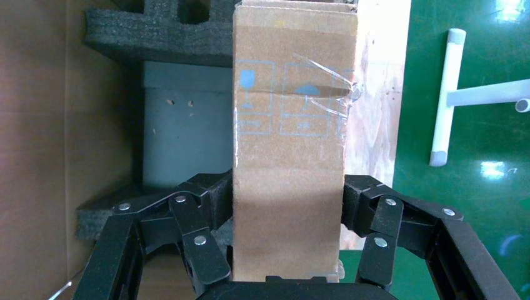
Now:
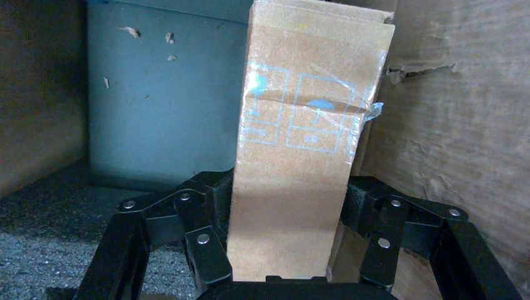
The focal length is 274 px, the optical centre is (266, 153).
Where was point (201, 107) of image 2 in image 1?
[209, 142]
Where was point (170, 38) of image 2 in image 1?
[191, 103]
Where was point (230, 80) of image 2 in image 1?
[226, 125]
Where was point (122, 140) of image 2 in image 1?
[162, 165]
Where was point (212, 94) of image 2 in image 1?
[216, 133]
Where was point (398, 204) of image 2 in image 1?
on the gripper
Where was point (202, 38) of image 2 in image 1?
[209, 103]
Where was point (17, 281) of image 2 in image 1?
hidden
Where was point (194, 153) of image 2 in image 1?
[206, 170]
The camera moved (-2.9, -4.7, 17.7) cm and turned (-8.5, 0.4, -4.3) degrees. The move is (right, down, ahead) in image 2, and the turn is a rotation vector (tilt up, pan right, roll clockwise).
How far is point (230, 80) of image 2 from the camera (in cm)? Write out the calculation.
In image 1: (226, 125)
Lens distortion: small
With the camera's turn undone = (226, 125) rotated by (8.5, -0.4, 4.3) degrees = (227, 80)
Parallax in x = 227 - 230 = -3 px, too small to triangulate
Depth by eye: about 26.0 cm
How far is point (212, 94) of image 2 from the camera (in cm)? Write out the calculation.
In image 1: (216, 133)
Lens distortion: small
With the camera's turn undone = (216, 133) rotated by (8.5, -0.4, 4.3) degrees = (216, 87)
Parallax in y = 87 - 94 = -7 px, too small to triangulate
Depth by eye: about 26.3 cm
